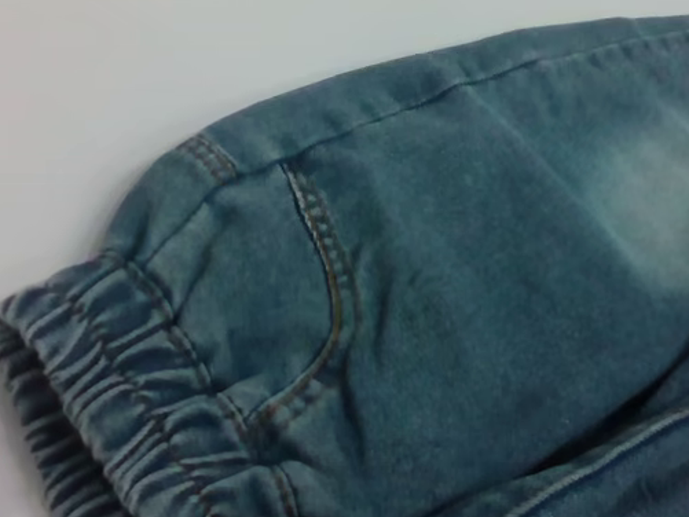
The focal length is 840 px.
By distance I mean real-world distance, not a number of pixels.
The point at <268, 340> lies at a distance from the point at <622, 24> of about 32.8 cm.
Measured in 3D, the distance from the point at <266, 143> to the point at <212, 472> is 14.2 cm.
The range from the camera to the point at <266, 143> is 34.5 cm.
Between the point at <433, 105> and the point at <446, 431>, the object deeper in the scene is the point at <433, 105>.
